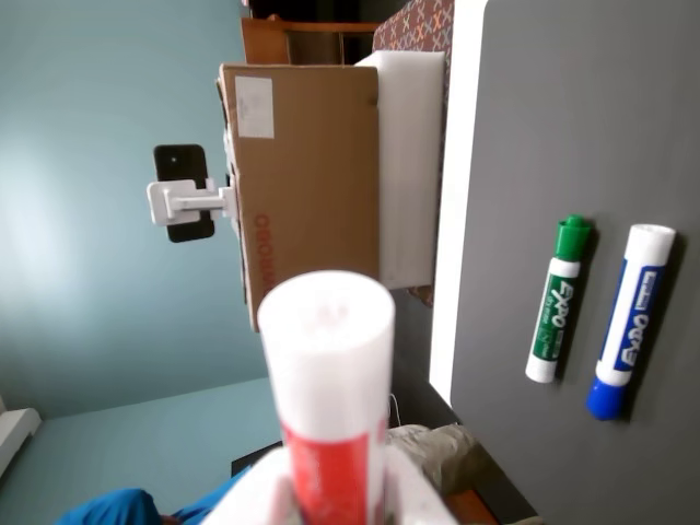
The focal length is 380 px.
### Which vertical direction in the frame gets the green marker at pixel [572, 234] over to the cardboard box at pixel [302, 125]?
Up

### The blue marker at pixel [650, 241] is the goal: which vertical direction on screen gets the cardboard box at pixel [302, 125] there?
Down

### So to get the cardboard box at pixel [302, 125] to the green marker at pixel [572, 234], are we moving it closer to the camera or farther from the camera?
Closer

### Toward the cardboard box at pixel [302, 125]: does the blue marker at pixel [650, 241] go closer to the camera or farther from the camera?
Farther

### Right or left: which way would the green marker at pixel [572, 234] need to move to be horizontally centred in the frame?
Left

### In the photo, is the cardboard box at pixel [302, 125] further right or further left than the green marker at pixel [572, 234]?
Left

